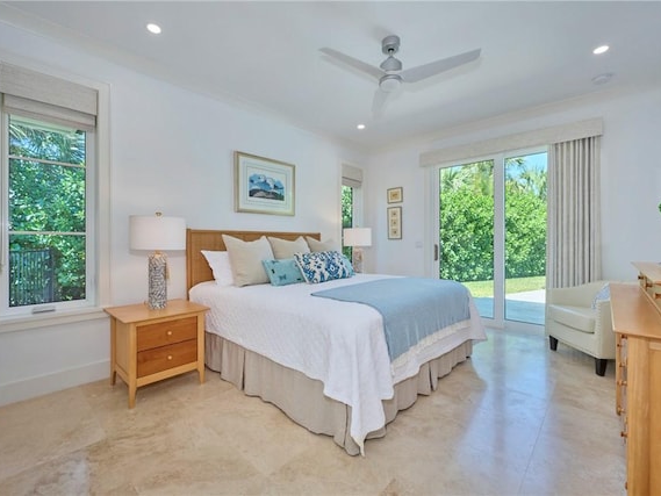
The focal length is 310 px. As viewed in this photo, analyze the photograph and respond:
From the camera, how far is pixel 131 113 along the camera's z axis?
2691 millimetres

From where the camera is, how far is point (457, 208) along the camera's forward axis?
14.8ft

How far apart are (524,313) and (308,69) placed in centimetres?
379

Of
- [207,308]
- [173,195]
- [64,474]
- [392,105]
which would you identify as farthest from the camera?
[392,105]

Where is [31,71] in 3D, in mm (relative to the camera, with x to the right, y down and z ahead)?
(-2176, -1286, 2209)

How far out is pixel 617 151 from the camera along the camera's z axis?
334cm

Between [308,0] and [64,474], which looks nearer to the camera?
[64,474]

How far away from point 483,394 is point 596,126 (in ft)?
10.1

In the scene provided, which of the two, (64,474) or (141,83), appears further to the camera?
(141,83)

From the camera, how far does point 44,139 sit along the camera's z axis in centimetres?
239

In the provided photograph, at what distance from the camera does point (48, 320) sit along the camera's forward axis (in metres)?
2.29

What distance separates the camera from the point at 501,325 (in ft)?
13.5

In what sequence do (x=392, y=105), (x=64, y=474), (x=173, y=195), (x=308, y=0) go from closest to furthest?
(x=64, y=474) → (x=308, y=0) → (x=173, y=195) → (x=392, y=105)

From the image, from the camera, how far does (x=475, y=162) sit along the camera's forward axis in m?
4.33

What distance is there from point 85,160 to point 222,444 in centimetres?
247

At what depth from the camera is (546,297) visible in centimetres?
371

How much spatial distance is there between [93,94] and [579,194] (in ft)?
15.7

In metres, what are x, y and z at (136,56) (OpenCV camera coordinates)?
(-1.64, -1.62, 2.59)

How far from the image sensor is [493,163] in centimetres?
416

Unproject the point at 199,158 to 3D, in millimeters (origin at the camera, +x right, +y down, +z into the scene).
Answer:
(-1355, -921, 3172)

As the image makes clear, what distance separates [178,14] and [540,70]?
3078 mm

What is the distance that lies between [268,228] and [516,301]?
3279 mm

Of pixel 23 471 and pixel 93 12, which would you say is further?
pixel 93 12
